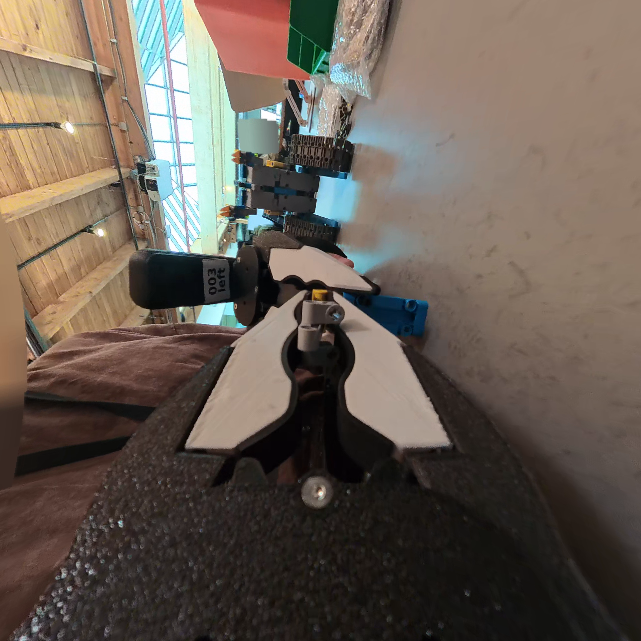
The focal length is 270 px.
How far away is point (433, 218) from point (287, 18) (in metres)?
0.625

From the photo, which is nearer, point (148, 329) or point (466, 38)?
point (466, 38)

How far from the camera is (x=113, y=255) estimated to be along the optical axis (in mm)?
4428

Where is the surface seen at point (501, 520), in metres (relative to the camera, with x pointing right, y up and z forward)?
(0.034, -0.038, 0.051)

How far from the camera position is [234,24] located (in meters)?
0.540

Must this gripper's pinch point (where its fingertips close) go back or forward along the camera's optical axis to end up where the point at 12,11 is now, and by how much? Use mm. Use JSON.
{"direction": "forward", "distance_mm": 2461}

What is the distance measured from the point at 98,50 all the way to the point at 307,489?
5906 millimetres

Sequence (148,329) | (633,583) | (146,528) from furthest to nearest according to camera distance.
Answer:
1. (148,329)
2. (633,583)
3. (146,528)

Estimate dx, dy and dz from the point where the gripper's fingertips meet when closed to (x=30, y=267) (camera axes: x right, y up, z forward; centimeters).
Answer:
(-335.6, 60.1, 295.7)

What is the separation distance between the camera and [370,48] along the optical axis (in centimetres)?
27.7

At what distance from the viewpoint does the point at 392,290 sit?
0.728ft

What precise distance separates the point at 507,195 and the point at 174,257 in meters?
0.215

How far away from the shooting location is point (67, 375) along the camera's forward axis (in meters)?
0.309

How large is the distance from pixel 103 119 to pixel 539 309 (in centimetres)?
583.1

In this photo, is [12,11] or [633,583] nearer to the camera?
[633,583]

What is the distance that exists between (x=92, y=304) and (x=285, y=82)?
4.468 m

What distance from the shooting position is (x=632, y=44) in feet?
0.261

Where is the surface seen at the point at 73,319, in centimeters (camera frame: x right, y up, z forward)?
(-340.6, 1.6, 370.5)

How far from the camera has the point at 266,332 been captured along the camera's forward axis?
0.333ft

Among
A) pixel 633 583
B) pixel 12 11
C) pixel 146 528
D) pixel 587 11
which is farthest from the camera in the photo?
pixel 12 11

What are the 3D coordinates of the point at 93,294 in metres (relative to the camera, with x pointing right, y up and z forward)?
(-3.106, 0.355, 3.688)

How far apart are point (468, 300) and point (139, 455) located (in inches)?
5.67

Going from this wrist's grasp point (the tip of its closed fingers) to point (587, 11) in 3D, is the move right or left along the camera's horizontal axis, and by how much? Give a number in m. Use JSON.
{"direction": "right", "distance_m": 0.093}

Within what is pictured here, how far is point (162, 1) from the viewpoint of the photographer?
4.004 metres

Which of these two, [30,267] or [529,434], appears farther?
[30,267]

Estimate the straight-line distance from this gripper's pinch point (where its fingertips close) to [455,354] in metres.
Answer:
0.080

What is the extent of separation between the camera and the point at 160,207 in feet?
15.380
